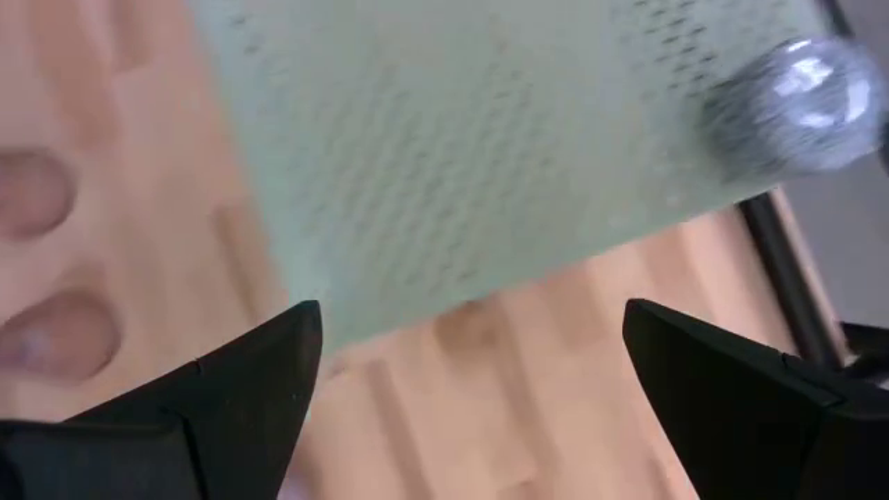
Input: For alignment with the squat lavender patterned holder located at (x=795, y=111), is a left correction of the hand required? Answer yes or no.
Output: No.
